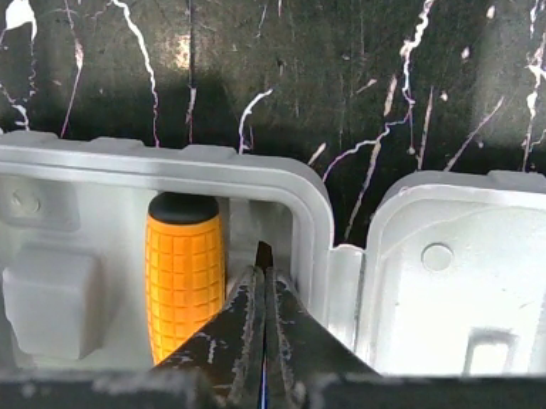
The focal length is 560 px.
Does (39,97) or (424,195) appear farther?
(39,97)

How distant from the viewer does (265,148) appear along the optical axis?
0.503ft

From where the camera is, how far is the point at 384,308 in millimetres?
157

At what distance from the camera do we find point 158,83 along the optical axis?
15.2 cm

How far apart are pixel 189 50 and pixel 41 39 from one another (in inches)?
1.67

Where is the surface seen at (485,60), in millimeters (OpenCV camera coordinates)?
(51, -35, 135)

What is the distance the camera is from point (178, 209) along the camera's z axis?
13.8 centimetres

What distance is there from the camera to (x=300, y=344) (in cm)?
9.2

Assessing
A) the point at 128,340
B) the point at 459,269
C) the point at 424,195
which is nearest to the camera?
the point at 424,195

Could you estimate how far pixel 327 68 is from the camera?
0.142m

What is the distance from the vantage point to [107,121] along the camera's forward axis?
15.9 centimetres

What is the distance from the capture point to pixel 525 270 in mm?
145

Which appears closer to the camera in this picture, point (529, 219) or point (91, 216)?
point (529, 219)

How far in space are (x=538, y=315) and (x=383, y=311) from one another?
4.1cm

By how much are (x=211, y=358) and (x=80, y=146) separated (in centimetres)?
7.9

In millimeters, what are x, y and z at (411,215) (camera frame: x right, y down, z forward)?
(32, 2, 130)

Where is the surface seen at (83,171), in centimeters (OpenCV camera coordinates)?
(-4.6, -0.8, 13.5)

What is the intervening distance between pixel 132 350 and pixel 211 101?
0.085 m

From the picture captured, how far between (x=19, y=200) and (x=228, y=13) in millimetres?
84

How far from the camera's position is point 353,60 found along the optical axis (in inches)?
5.52

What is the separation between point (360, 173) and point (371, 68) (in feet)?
0.092

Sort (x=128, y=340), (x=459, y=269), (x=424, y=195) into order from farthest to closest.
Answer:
1. (x=128, y=340)
2. (x=459, y=269)
3. (x=424, y=195)
